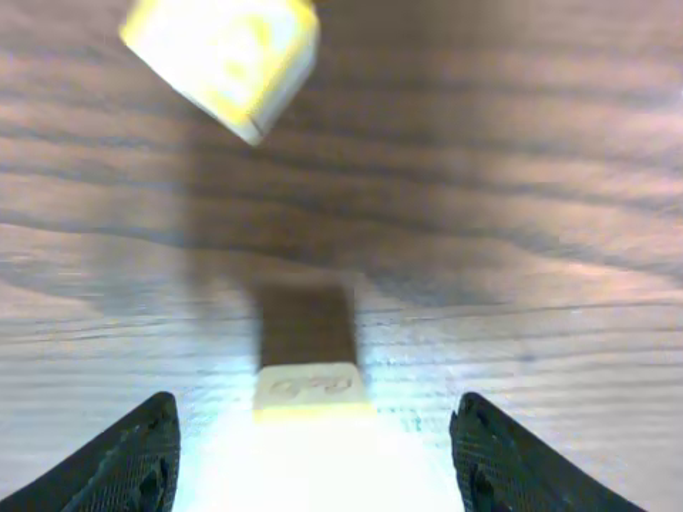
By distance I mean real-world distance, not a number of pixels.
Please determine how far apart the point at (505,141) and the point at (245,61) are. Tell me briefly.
Best guess: 7.8 centimetres.
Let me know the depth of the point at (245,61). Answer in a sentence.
I'd estimate 9.6 centimetres.
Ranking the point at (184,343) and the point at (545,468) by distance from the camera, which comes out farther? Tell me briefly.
the point at (184,343)
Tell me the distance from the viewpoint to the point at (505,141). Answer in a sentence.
The point at (505,141) sits about 13.5 centimetres away.
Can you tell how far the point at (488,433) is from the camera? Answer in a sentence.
That's 7.7 centimetres.
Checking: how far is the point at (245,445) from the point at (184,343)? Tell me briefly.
Close to 3.6 centimetres.
